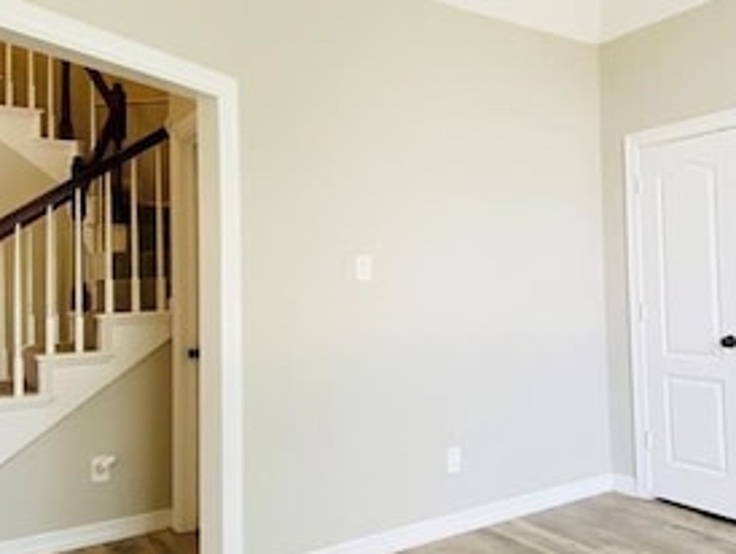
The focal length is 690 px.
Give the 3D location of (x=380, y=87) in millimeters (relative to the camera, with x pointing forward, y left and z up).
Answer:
(3252, -87, 897)

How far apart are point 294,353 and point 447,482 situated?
1.07 m

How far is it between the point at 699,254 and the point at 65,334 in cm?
345

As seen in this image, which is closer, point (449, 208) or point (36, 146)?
point (449, 208)

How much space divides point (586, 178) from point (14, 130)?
351 centimetres

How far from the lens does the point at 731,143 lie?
125 inches

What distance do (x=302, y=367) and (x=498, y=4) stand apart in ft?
6.98

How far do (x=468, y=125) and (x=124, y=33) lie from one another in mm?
1695

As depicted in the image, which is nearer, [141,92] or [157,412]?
[157,412]

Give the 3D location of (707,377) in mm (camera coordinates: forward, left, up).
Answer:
(3370, -1784, -522)

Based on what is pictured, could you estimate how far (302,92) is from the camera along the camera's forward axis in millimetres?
3041

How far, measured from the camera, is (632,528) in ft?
10.8

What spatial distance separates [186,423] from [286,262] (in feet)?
4.00

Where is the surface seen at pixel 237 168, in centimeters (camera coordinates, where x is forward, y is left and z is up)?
(287, 49, 44)

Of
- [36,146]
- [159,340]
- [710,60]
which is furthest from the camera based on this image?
[36,146]

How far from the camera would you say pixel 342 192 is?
10.3ft

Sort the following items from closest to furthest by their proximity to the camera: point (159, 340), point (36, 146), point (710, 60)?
1. point (710, 60)
2. point (159, 340)
3. point (36, 146)

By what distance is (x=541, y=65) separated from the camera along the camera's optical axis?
375 cm

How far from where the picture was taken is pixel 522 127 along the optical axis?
3686 millimetres

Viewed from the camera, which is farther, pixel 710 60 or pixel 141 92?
pixel 141 92

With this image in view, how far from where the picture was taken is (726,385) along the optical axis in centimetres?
327

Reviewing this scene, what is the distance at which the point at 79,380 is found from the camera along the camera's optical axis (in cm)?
363

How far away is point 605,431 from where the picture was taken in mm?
3937
